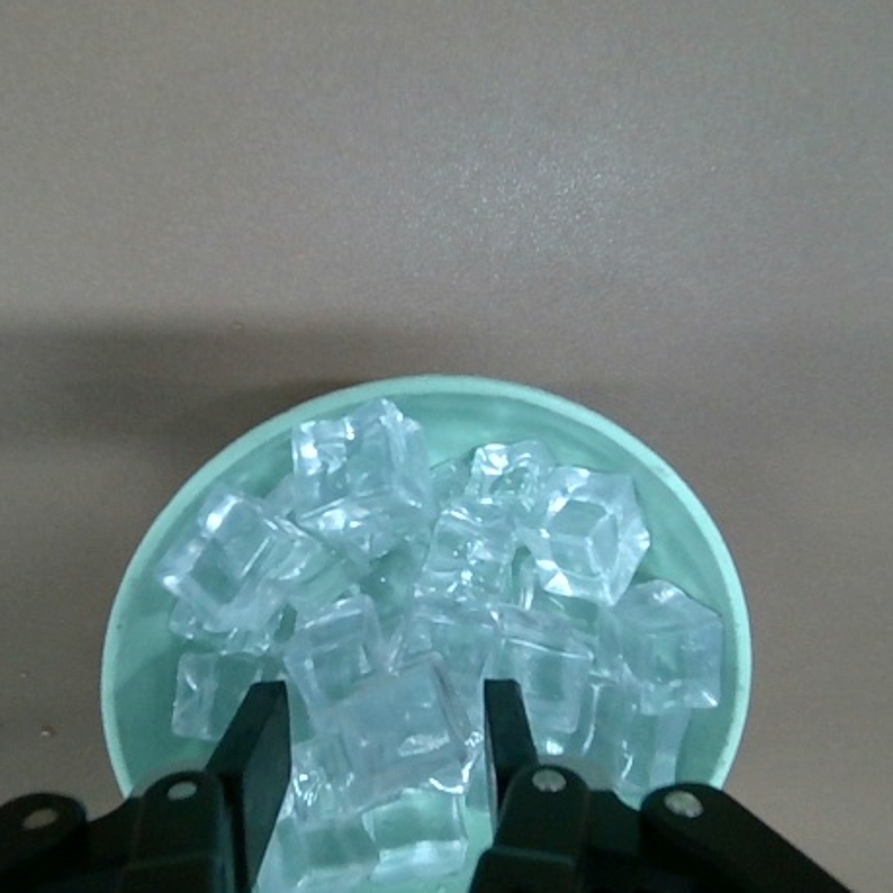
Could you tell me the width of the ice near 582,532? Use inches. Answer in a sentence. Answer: The ice near 582,532 has a width of 1.1 in.
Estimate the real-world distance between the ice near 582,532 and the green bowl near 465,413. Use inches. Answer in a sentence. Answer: The segment joining the ice near 582,532 and the green bowl near 465,413 has a length of 1.5 in.
